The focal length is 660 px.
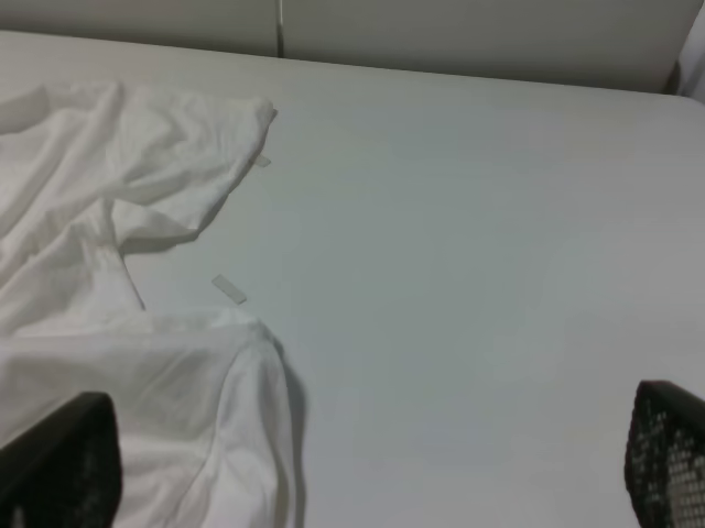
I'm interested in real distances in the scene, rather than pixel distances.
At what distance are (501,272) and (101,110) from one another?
1.181 ft

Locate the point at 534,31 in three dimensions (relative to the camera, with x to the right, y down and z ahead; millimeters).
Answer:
(176, -226, 638)

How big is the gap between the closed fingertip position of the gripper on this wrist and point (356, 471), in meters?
0.258

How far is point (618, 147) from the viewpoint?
582 mm

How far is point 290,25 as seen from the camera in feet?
2.115

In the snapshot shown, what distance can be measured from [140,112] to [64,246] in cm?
16.4

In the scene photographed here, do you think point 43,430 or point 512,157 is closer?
point 43,430

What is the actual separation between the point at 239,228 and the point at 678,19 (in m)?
0.461

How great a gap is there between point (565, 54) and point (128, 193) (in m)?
0.436

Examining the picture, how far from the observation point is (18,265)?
45.2 centimetres

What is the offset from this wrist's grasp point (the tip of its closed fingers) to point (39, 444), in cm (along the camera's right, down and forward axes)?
(-4.9, -0.6, -2.4)

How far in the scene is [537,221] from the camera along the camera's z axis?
51.2cm

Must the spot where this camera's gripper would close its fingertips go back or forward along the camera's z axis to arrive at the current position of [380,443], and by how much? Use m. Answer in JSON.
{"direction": "forward", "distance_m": 0.257}

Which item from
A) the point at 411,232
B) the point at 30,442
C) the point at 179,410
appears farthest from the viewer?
the point at 411,232

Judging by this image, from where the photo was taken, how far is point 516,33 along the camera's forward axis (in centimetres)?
63.9

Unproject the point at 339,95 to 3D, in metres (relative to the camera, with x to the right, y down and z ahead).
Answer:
(-0.010, -0.161, 0.614)

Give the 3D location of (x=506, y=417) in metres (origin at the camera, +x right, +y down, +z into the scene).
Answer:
(0.092, 0.088, 0.393)

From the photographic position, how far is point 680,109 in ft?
2.066

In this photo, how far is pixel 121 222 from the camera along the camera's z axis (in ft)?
1.577

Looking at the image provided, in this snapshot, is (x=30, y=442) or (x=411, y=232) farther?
(x=411, y=232)

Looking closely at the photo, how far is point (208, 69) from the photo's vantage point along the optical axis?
63.1 cm

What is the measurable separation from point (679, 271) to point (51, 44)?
1.936ft

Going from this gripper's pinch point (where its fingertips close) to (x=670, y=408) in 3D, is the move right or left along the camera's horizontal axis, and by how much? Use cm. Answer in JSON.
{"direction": "right", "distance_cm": 4.9}

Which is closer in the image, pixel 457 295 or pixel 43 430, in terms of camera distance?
pixel 43 430

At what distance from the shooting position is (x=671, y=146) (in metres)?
0.587

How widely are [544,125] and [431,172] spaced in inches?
5.09

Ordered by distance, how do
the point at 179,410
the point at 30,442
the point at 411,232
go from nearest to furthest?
the point at 30,442 → the point at 179,410 → the point at 411,232
